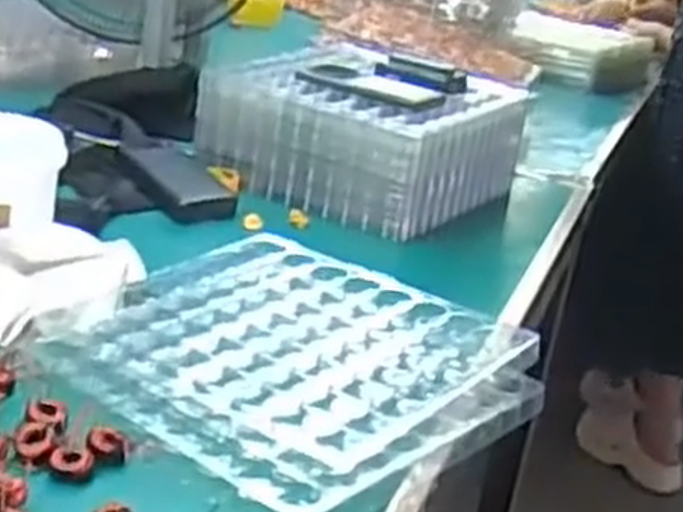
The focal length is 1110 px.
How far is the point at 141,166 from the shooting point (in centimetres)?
119.2

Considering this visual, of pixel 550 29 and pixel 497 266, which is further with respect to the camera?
pixel 550 29

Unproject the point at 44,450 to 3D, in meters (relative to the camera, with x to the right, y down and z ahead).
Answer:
(-0.189, 0.124, 0.703)

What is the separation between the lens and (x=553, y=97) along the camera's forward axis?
1941mm

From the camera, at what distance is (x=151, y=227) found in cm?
114.1

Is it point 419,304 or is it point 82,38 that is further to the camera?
point 82,38

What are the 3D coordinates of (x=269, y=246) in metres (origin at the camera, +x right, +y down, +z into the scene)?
(-0.067, -0.008, 1.037)

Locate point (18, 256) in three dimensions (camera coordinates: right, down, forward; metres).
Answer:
(-0.268, 0.000, 0.917)

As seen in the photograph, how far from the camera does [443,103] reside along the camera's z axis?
49.03 inches

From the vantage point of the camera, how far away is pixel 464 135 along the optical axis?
4.041ft

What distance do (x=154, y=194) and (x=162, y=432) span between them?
1.531ft

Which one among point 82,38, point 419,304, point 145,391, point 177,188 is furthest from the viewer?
point 82,38

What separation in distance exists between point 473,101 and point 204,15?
540 millimetres

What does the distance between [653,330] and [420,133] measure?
3.743 feet

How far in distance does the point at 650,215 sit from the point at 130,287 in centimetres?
136.3

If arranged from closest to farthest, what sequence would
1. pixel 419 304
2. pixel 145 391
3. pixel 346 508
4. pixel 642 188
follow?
pixel 346 508 → pixel 145 391 → pixel 419 304 → pixel 642 188

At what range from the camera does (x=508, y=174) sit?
140.5 cm

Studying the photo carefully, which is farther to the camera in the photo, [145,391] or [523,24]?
[523,24]

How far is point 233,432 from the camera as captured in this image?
743mm

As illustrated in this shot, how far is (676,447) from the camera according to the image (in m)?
2.155

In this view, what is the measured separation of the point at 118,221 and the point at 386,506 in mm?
522

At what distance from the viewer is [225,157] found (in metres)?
1.267

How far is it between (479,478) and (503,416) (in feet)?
2.764
